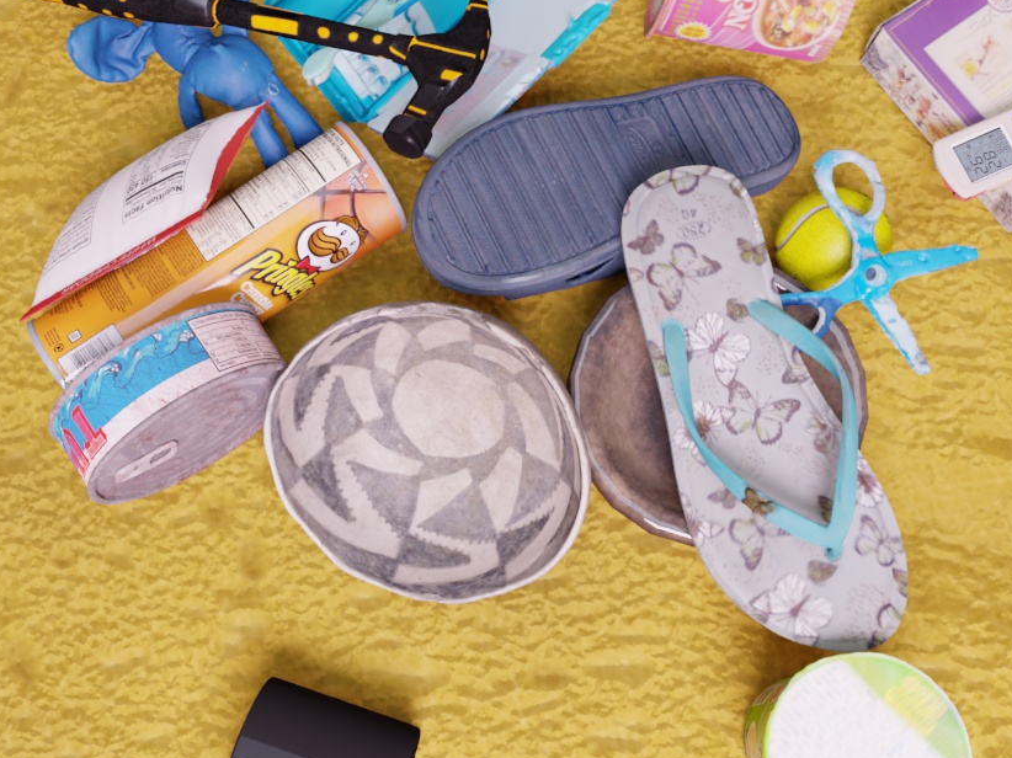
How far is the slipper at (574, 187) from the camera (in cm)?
67.1
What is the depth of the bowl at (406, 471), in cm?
62.6
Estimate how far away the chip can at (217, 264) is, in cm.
66.5
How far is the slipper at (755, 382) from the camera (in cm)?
57.4
